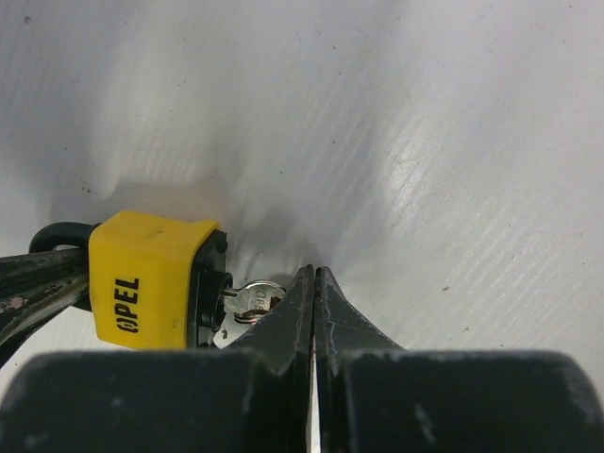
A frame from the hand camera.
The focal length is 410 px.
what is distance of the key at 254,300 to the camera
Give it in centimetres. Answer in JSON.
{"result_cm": 14.8}

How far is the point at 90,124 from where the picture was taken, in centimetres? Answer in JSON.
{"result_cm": 13.8}

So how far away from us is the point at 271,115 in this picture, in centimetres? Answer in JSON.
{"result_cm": 13.4}

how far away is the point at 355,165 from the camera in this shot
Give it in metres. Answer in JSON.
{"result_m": 0.138}

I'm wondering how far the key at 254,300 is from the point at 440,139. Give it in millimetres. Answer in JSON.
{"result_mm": 85}

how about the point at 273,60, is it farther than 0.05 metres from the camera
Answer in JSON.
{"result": true}

